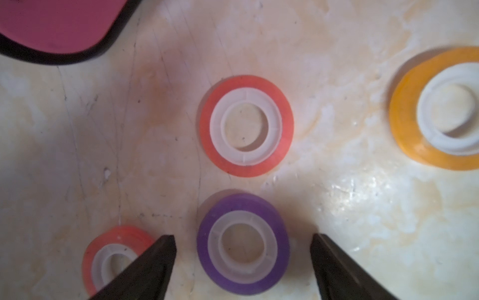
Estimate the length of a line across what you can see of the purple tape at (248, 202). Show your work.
True span ≈ 5.5 cm
Edges: (198, 256), (286, 233)
Span in the image = √((286 − 198)² + (256 − 233)²) = 91 px
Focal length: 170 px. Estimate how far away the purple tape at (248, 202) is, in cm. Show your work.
Depth = focal length × true span / span in the image = 170 × 5.5 / 91 = 10.3 cm
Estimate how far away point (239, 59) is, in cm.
9.7
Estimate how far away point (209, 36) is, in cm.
9.8
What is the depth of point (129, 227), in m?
0.110
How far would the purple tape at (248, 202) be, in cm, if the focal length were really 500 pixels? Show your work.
Depth = focal length × true span / span in the image = 500 × 5.5 / 91 = 30.2 cm
